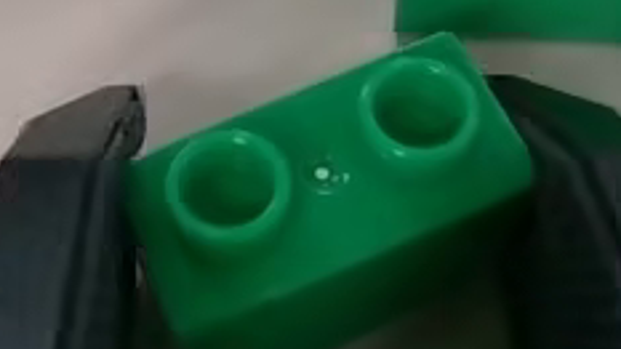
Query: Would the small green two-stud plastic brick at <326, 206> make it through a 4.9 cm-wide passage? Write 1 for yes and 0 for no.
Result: 1
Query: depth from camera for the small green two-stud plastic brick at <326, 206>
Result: 3.2 in, roughly.
